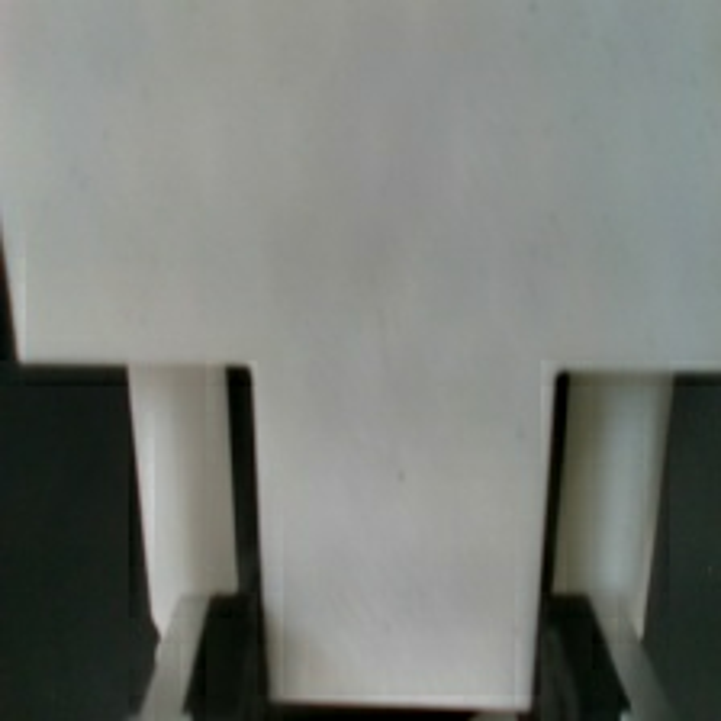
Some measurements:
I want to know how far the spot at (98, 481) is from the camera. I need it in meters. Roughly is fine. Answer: 0.12m
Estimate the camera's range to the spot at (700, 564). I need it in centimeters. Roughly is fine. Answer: 12cm
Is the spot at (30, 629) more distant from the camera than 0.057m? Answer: yes
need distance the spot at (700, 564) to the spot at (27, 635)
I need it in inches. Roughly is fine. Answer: 6in
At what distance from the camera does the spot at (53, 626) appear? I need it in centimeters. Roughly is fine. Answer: 13cm
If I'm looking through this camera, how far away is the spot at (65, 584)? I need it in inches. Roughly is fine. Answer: 5in
